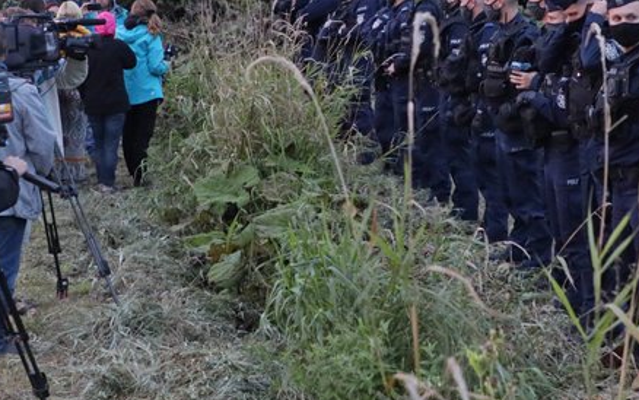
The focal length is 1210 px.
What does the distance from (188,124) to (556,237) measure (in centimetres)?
421

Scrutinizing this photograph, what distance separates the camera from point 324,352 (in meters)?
4.63

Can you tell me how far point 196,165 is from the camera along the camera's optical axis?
30.2 feet

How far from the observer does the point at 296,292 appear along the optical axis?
510 centimetres

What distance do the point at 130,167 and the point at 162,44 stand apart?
1.30 m

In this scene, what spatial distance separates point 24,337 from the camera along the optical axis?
535cm

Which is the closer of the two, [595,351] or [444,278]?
[595,351]

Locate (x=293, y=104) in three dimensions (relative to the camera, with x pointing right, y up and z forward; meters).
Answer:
(-0.18, 0.68, 8.70)

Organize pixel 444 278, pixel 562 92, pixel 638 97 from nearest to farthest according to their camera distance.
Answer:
pixel 444 278 < pixel 638 97 < pixel 562 92

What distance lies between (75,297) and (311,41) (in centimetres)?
533

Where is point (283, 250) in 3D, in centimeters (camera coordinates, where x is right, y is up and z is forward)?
(-19, -27, 648)

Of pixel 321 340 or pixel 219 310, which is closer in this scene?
pixel 321 340

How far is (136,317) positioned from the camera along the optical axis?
7.42m

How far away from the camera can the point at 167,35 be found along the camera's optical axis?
14938 millimetres

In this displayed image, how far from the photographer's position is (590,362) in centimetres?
299

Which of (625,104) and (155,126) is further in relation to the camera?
(155,126)

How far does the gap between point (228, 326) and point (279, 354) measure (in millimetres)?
1747

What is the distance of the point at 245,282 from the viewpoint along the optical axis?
24.9 ft

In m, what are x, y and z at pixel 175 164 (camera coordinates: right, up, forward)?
(-1.15, 0.29, 9.83)

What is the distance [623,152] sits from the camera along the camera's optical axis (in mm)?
6479

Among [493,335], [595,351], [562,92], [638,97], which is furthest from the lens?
[562,92]

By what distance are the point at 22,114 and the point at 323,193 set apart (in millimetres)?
1866

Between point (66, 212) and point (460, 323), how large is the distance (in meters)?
6.99
